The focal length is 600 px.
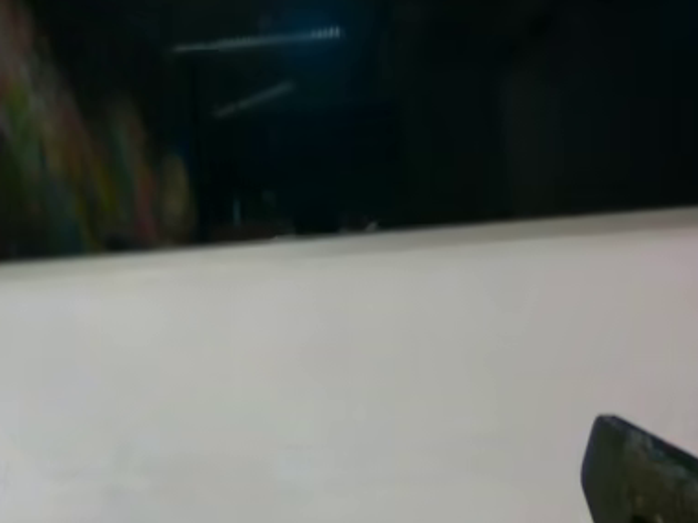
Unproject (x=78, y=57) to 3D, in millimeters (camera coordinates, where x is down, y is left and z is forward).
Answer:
(-218, 289, 602)

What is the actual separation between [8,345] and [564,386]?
0.596 metres

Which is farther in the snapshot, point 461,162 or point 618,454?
point 461,162

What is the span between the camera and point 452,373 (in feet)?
2.107

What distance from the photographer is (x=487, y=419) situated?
25.48 inches

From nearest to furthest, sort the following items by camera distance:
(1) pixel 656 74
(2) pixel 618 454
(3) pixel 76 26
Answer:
(2) pixel 618 454 → (3) pixel 76 26 → (1) pixel 656 74

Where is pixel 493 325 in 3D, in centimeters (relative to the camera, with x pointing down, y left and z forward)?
(6.7, -14.7, 64.3)

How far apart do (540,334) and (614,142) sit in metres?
0.210

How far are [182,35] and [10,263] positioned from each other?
1.010ft

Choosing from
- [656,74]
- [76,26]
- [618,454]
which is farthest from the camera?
[656,74]

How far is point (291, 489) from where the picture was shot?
63.4 centimetres

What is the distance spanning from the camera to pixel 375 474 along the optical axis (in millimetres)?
640

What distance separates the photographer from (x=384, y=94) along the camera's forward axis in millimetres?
625

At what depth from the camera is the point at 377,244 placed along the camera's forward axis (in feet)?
2.070

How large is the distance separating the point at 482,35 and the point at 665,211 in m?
0.260

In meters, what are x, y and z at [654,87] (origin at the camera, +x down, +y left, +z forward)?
(-0.177, -0.306, 0.643)

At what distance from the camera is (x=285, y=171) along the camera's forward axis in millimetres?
621

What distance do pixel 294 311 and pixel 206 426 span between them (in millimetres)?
157

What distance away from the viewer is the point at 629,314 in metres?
0.653

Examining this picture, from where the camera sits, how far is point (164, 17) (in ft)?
1.987

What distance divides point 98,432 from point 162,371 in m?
0.099
